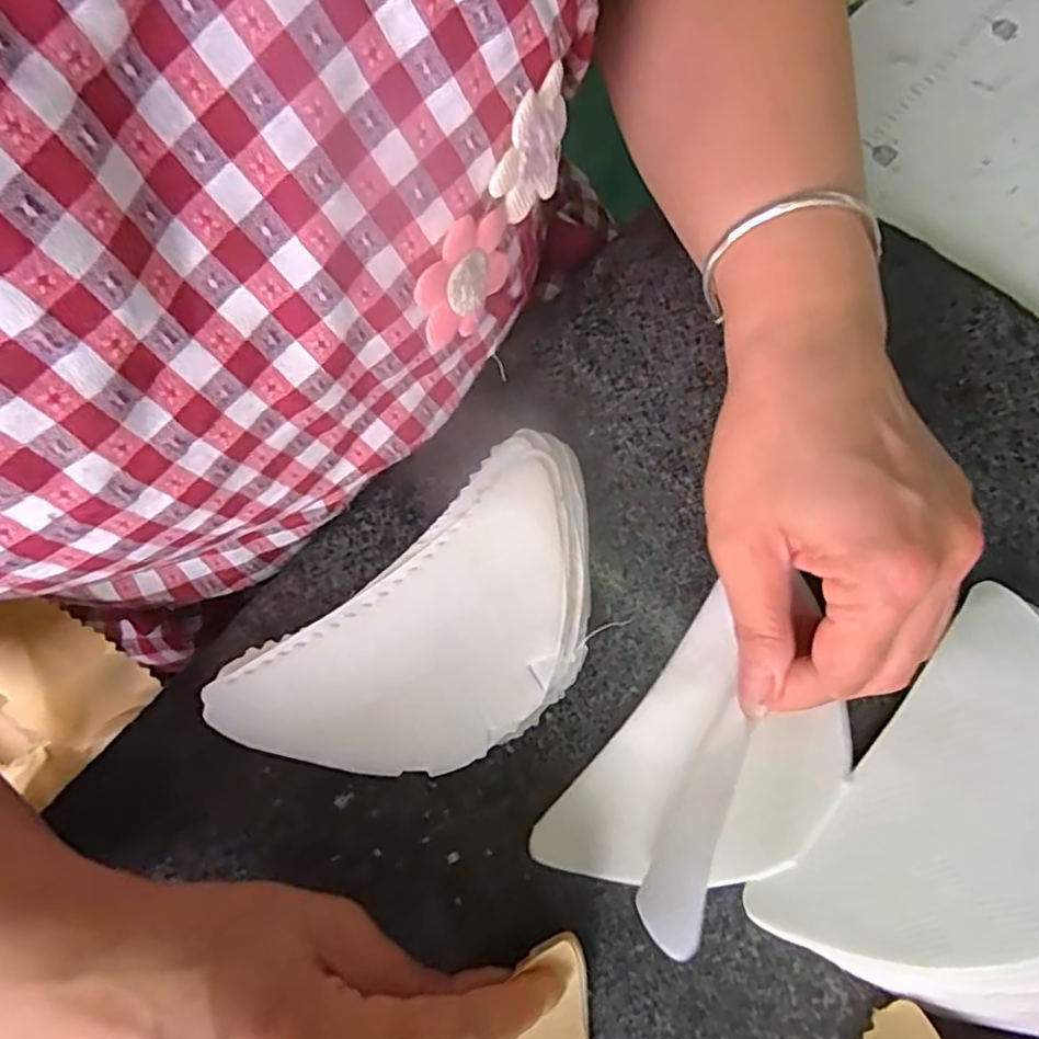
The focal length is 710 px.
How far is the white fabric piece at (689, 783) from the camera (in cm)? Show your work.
Endpoints: (726, 596), (531, 858)
True size ≈ 11.3 cm
Size in pixels = sqrt((726 - 531)^2 + (858 - 596)^2) = 327 px
Depth = focal length * true size / size in pixels = 710 * 11.3 / 327 = 24.5 cm
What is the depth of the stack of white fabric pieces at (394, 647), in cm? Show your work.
Endpoints: (229, 740), (577, 459)
True size ≈ 17.2 cm
Size in pixels = sqrt((577 - 229)^2 + (740 - 459)^2) = 447 px
Depth = focal length * true size / size in pixels = 710 * 17.2 / 447 = 27.3 cm
